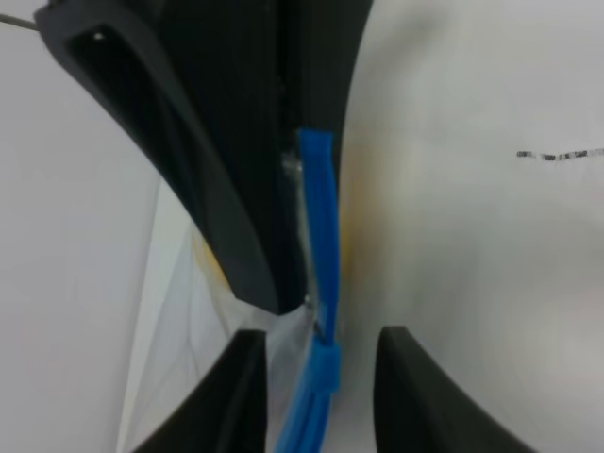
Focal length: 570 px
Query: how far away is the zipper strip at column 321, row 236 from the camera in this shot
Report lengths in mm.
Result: 121 mm
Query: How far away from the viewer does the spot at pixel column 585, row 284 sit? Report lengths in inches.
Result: 7.6 in
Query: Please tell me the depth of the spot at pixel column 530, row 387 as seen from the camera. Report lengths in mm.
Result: 203 mm
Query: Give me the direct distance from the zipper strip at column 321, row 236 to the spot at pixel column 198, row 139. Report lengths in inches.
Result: 1.3 in
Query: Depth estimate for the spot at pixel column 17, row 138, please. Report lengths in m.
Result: 0.444 m
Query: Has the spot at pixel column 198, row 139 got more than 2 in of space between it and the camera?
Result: Yes
